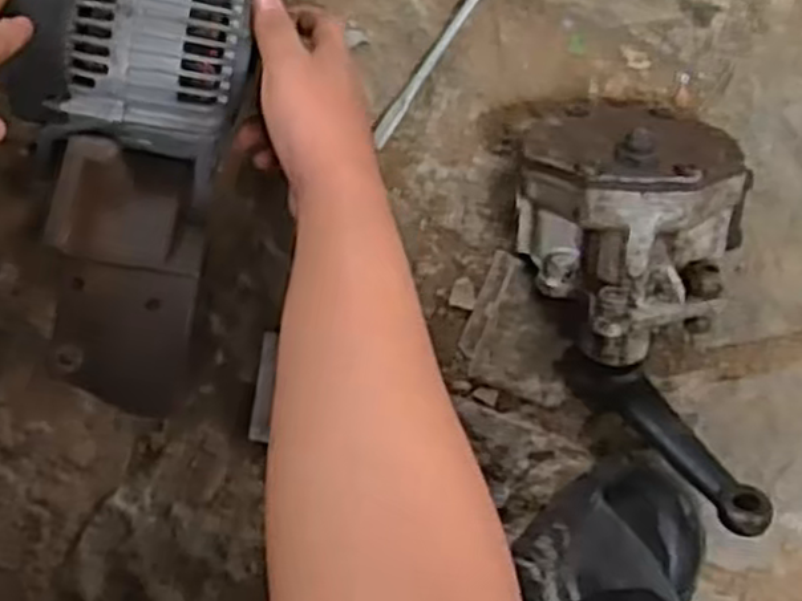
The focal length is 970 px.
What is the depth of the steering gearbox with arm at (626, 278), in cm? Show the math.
Edge pixels: (702, 120), (732, 534)
Actual span ≈ 27.2 cm
Span in the image = √((732 - 702)² + (534 - 120)²) = 415 px
Depth = focal length × actual span / span in the image = 970 × 27.2 / 415 = 63.6 cm
